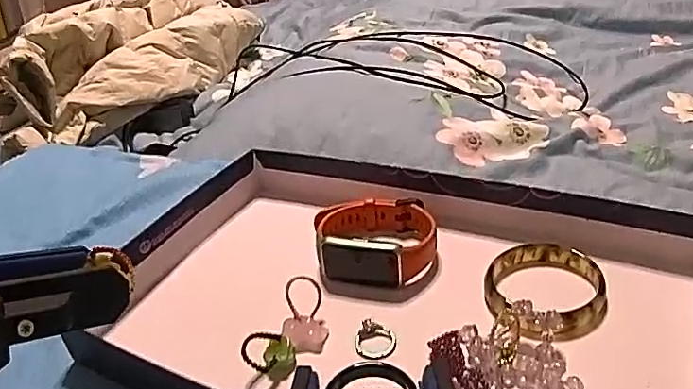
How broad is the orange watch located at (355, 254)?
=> 6.1 cm.
